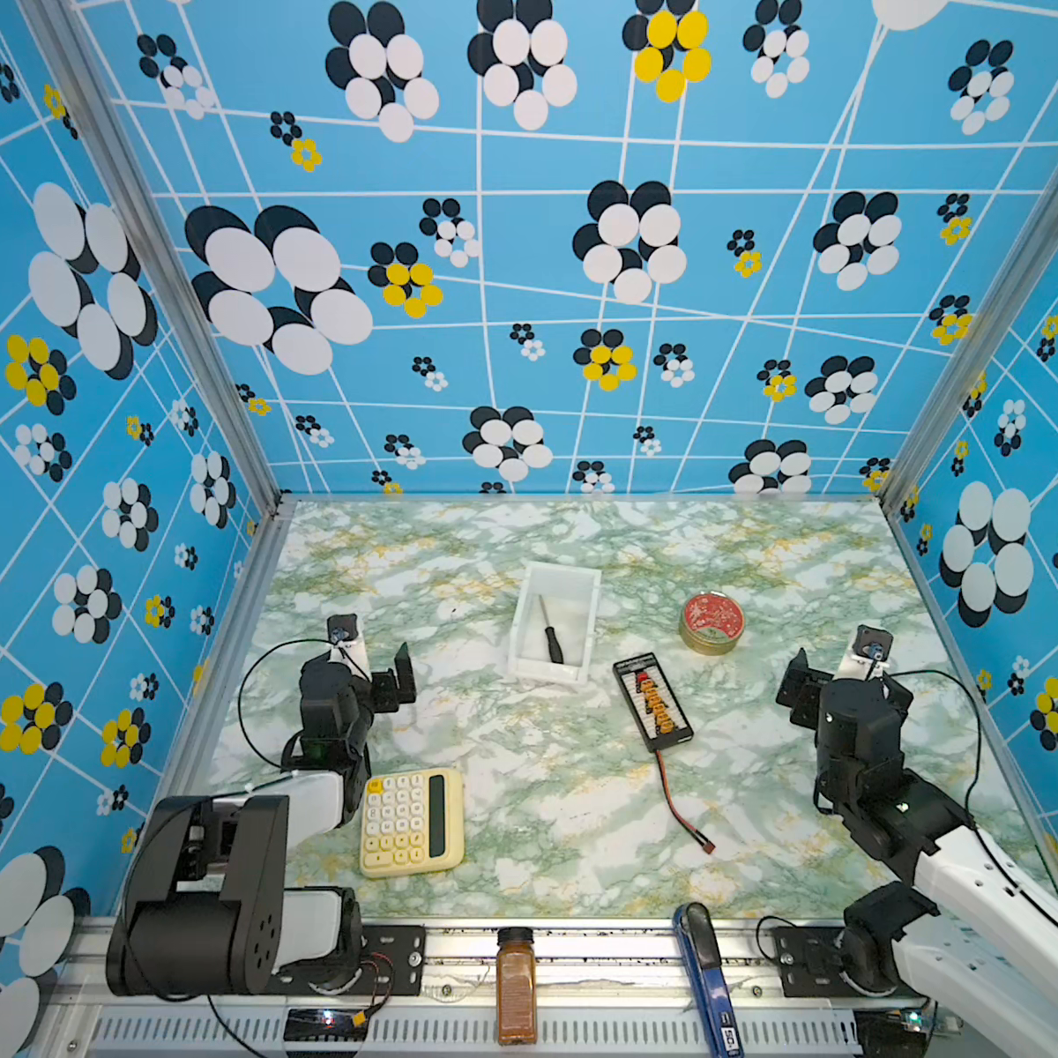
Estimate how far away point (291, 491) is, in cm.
126.7
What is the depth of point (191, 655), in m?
1.041
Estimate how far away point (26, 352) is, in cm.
69.2
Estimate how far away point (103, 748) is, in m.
0.819
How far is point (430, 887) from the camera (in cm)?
80.5
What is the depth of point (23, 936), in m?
0.696
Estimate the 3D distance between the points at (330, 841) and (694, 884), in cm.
46.6
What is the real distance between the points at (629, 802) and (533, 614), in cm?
32.8
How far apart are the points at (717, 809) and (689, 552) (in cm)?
44.9
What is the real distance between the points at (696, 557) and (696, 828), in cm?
46.2
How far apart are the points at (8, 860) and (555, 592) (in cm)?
76.0
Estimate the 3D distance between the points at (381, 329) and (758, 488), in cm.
75.0
